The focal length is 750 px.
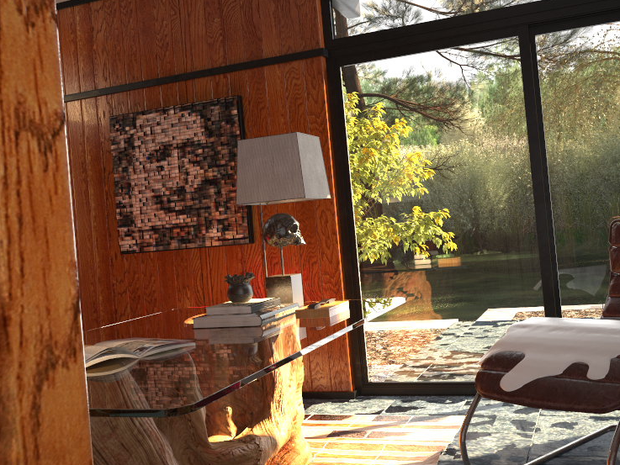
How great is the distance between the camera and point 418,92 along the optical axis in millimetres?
4081

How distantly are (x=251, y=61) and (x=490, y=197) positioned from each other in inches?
61.5

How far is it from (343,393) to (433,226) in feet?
3.46

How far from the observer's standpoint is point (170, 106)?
4486mm

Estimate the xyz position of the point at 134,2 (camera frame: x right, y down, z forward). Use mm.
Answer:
(-1101, -1443, 4613)

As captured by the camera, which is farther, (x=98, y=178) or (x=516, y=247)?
(x=98, y=178)

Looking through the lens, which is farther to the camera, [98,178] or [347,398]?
[98,178]

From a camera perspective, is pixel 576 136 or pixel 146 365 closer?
pixel 146 365

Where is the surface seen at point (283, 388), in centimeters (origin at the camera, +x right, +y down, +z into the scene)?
(-10, 61, 292)

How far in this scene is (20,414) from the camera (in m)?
0.38

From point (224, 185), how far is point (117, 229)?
2.76 feet

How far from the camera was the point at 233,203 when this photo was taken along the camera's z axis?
4337 millimetres

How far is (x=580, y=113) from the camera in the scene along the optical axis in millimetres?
3834

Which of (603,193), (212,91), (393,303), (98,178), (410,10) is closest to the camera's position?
(393,303)

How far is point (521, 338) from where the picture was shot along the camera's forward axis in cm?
271

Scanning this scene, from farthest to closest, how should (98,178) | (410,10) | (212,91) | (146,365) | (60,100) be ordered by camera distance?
(98,178) > (212,91) > (410,10) > (146,365) > (60,100)

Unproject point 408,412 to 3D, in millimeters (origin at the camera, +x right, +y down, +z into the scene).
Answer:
(495, 906, 3794)

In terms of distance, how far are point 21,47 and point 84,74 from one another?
4645 millimetres

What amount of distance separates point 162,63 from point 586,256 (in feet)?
8.83

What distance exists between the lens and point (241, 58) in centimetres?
436

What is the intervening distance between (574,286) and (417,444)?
4.24ft

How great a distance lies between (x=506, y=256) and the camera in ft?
12.9

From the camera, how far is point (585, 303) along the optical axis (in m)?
3.86
